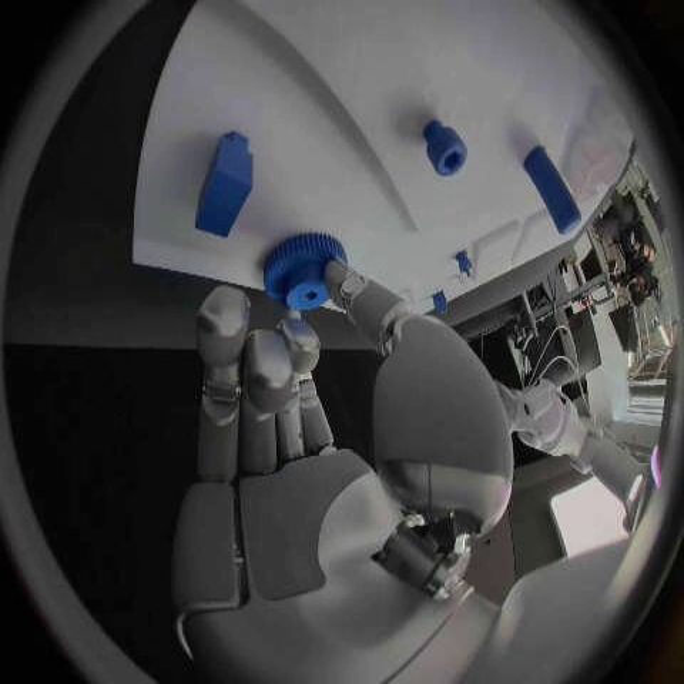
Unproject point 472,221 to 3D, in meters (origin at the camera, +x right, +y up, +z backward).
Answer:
(0.109, 0.077, -0.121)

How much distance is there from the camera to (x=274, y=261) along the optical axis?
0.106m

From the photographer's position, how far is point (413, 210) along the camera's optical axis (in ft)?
0.298

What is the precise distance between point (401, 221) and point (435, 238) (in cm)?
4.5

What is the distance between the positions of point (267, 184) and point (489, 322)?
157.5 centimetres

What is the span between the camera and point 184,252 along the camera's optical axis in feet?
0.277

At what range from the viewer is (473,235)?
142 mm

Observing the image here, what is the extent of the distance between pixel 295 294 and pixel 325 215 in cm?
4.3

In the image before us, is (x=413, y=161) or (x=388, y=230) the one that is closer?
(x=413, y=161)

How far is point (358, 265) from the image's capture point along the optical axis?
5.97 inches

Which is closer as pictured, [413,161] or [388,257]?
[413,161]

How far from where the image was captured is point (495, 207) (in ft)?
0.339

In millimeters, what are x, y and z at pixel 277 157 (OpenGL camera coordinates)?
(-24, 59, -61)

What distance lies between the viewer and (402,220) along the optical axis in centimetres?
11.3

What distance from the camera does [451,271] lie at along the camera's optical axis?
202 mm

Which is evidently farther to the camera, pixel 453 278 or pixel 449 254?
pixel 453 278

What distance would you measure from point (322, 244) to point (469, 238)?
0.140 metres

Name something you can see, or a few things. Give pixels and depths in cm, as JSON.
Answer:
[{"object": "blue gear", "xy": [301, 270], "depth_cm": 11.4}]
